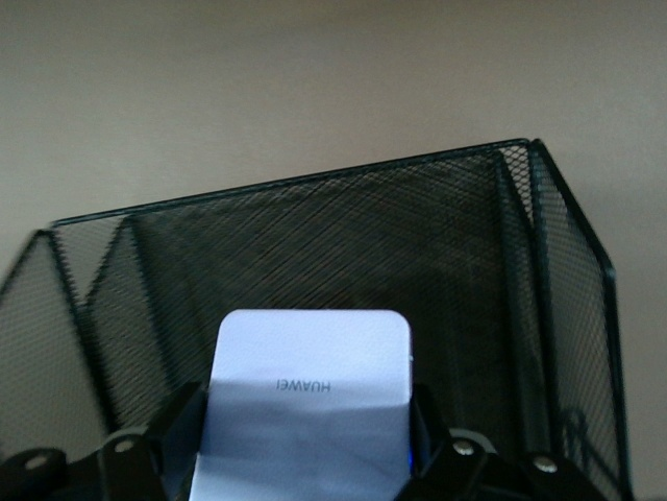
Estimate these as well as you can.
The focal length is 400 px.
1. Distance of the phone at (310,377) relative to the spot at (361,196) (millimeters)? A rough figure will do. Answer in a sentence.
Going straight from the spot at (361,196) to the phone at (310,377) covers 139 millimetres.
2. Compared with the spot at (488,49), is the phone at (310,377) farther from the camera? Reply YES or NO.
NO.
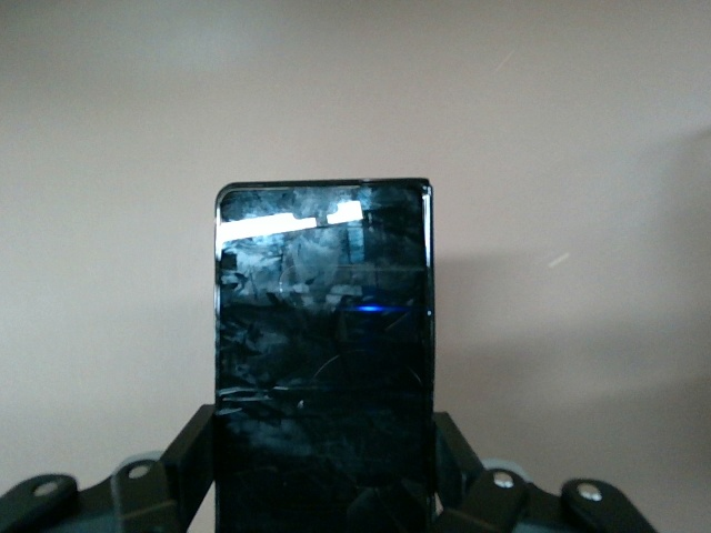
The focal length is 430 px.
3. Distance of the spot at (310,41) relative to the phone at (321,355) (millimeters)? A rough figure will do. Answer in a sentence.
Going straight from the phone at (321,355) to the spot at (310,41) covers 244 millimetres.
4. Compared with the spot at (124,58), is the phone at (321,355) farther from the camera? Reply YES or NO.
NO.
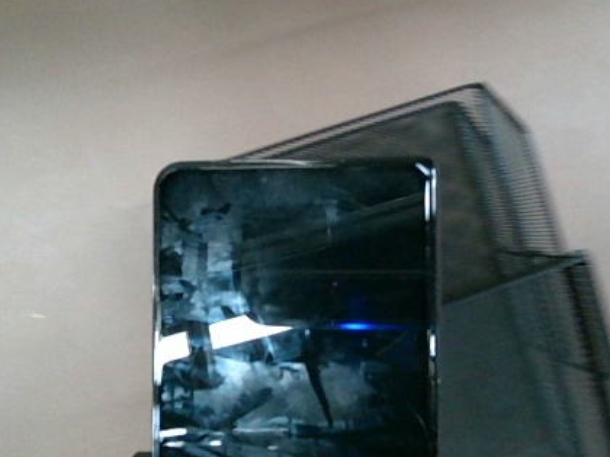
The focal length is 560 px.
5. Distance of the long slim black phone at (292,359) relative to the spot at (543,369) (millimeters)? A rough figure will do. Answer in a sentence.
Going straight from the spot at (543,369) to the long slim black phone at (292,359) covers 393 millimetres.
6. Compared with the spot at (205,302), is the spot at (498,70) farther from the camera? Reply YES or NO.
YES.
